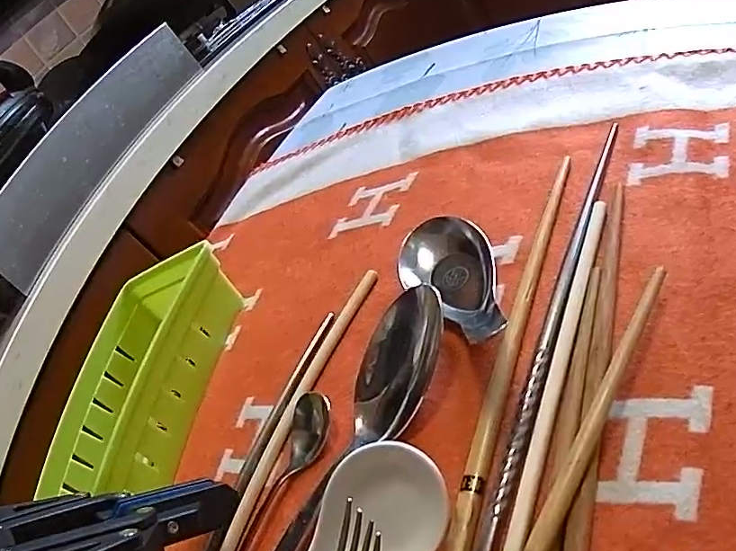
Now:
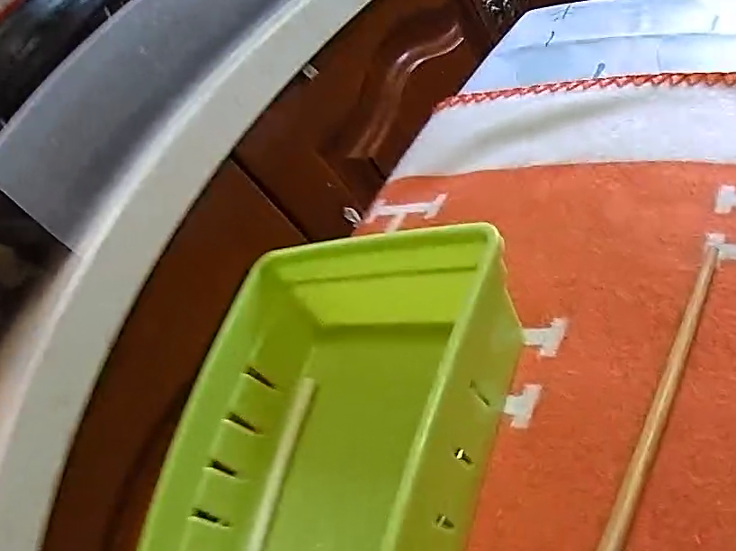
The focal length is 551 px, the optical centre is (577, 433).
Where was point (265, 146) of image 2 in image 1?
[147, 216]
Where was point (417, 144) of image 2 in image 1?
[231, 204]
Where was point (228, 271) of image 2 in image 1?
hidden
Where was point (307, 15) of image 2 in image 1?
[169, 121]
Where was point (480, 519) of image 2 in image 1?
[203, 399]
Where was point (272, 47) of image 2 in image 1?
[146, 148]
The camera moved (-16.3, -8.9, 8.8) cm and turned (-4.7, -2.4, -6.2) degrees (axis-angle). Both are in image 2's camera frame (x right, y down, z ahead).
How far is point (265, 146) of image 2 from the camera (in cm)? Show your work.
Same point in image 1: (147, 216)
Lens distortion: too large to triangulate
Estimated depth ≈ 28.8 cm
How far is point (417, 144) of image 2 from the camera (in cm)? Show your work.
Same point in image 1: (231, 204)
Lens distortion: too large to triangulate
Estimated depth ≈ 27.5 cm
